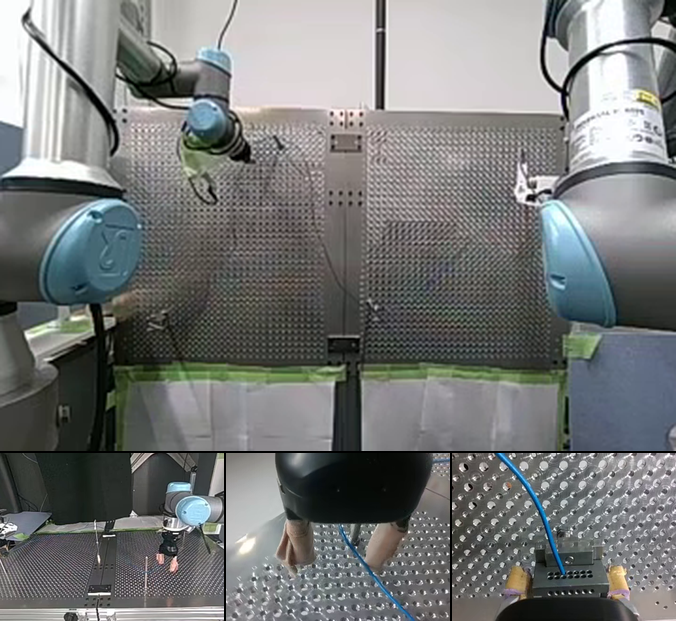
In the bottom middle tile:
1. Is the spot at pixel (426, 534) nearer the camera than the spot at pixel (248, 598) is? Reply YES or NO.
NO
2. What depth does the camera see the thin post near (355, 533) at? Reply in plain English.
Relative to the camera, the thin post near (355, 533) sits at a depth of 284mm.
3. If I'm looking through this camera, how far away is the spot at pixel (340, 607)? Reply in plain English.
In camera coordinates, the spot at pixel (340, 607) has a depth of 233mm.
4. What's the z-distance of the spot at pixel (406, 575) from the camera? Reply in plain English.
From where the picture was taken, the spot at pixel (406, 575) is about 271mm away.
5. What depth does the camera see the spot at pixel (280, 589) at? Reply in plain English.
The depth at the spot at pixel (280, 589) is 239mm.
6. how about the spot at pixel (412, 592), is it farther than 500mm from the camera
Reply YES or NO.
NO
